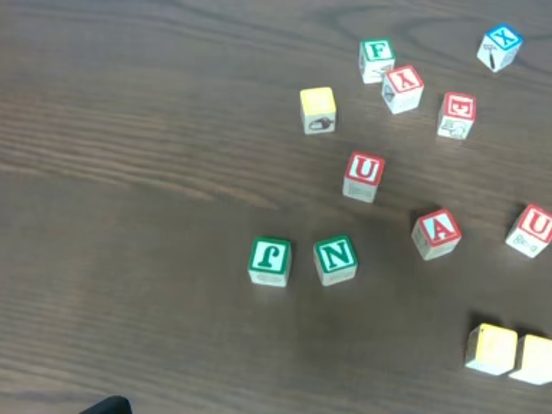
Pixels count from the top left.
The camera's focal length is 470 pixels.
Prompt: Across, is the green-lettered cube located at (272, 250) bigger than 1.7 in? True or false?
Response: False.

